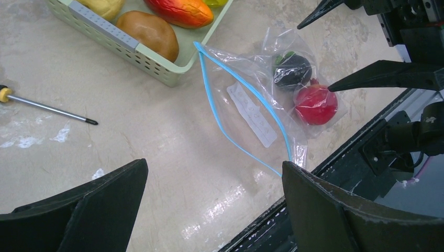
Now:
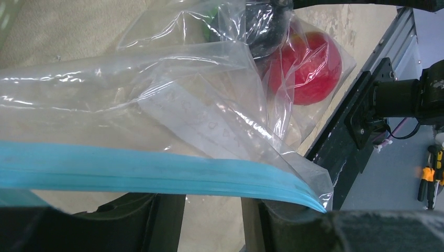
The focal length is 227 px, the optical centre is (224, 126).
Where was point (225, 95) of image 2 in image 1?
[263, 112]
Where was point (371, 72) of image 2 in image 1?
[386, 120]
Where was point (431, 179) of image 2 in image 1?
out of view
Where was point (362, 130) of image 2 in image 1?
[376, 159]
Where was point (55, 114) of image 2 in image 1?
[188, 104]
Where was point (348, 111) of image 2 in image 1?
[362, 143]
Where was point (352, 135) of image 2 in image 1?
[367, 161]
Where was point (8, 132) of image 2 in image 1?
[174, 107]
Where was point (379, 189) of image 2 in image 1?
hidden
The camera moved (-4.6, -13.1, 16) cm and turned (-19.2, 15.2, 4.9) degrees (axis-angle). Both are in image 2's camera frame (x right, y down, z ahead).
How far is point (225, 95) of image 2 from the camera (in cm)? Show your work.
Same point in image 1: (263, 112)
Lens distortion: small
With the camera's turn undone = (263, 112) rotated by (19.2, -15.2, -4.9) degrees = (198, 30)
Parallax in y = 30 - 95 = -65 px
Pixels from centre = 30 - 126 = -96 px
Depth = (focal length * move down - pixels from centre * move ahead) / parallax = (227 * (-13.1) - (-96) * 16) / (-65) = (-2973.7 - (-1536)) / (-65) = -1437.7 / (-65) = 22.1 cm
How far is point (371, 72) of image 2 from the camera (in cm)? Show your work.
Same point in image 1: (386, 120)
Lens distortion: small
With the camera's turn undone = (386, 120) rotated by (19.2, -15.2, -4.9) degrees = (312, 35)
Parallax in x = 312 - 371 = -59 px
Pixels from centre = 312 - 224 = 88 px
Depth = (focal length * move right - pixels from centre * move ahead) / parallax = (227 * (-4.6) - 88 * 16) / (-59) = (-1044.2 - 1408) / (-59) = -2452.2 / (-59) = 41.6 cm
